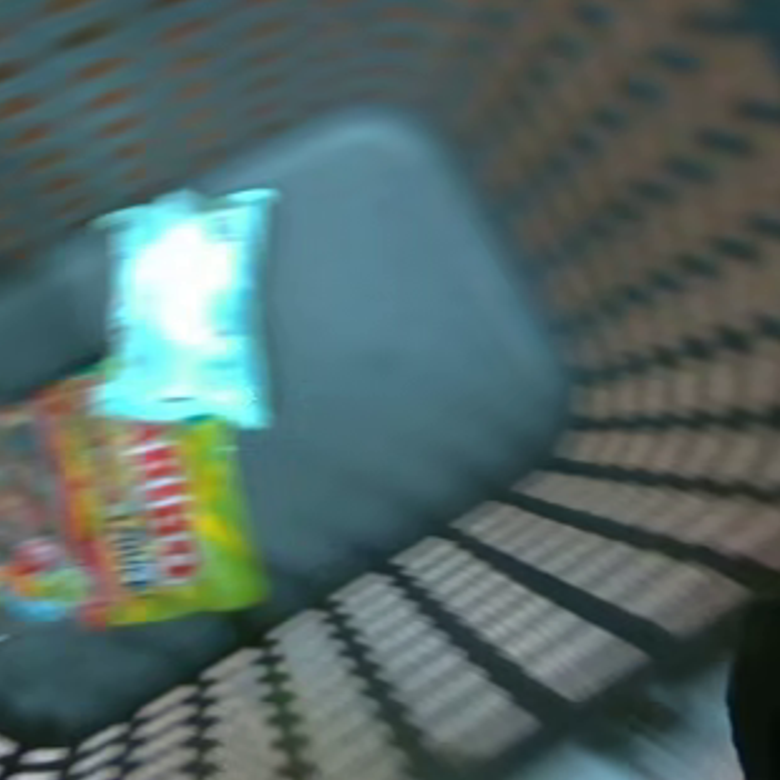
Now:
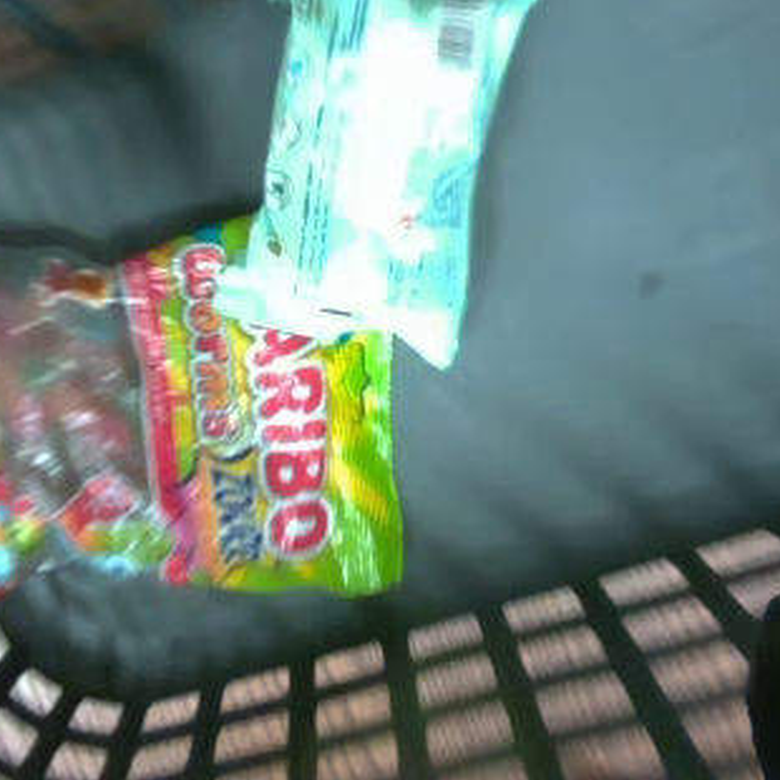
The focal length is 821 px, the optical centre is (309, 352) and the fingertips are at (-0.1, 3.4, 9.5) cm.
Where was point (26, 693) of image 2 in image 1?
out of view
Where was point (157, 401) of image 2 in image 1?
[66, 484]
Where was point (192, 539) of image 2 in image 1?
[101, 579]
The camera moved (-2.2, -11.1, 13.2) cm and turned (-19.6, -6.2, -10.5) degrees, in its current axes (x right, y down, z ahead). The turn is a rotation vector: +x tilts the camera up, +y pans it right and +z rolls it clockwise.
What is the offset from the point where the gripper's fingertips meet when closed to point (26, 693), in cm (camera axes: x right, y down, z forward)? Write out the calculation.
Same point in image 1: out of view, so can't triangulate
Estimated depth ≈ 30.0 cm
Right of the camera ≈ -10.4 cm
Down from the camera ≈ 12.6 cm
From the fingertips = (right, down, depth) - fingertips = (-10.4, 12.6, 30.0) - (-0.1, 3.4, 9.5) = (-10.3, 9.2, 20.5) cm
If I closed now, would that point be between the fingertips? no
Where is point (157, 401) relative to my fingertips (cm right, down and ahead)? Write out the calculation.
Same point in image 1: (66, 484)
Lens distortion: small
Without the rotation = (66, 484) rotated by (19.6, 6.2, 10.5) degrees = (164, 164)
Parallax in y = 164 - 401 = -237 px
Pixels from centre = 164 - 352 = -188 px
Depth = (focal length × move down - pixels from centre × move ahead) / parallax = (821 × (-11.1) - (-188) × 13.2) / (-237) = (-9113.1 - (-2481.6)) / (-237) = -6631.5 / (-237) = 28.0 cm
Right of the camera = (x - centre x) × depth / focal length = (157 - 309) × 28.0 / 821 = -5.2 cm
Down from the camera = (y - centre y) × depth / focal length = (401 - 352) × 28.0 / 821 = 1.7 cm
From the fingertips = (right, down, depth) - fingertips = (-5.2, 1.7, 28.0) - (-0.1, 3.4, 9.5) = (-5.1, -1.7, 18.5) cm
If I closed now, would that point be between the fingertips? no
